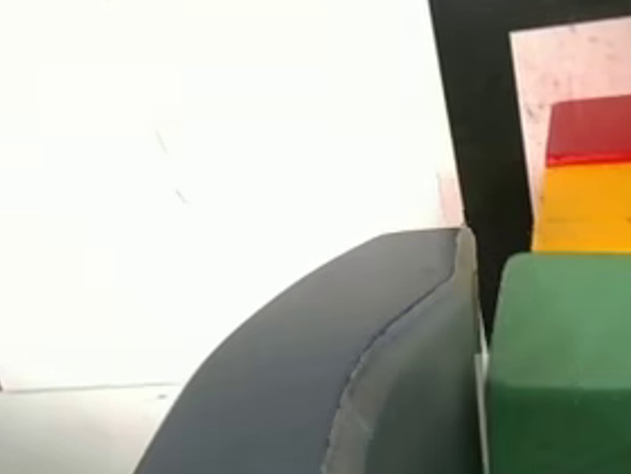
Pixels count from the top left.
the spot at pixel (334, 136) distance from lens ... 23.3 centimetres.
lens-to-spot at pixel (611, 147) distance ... 17.8 centimetres.
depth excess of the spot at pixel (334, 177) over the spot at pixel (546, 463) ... 12.8 centimetres.
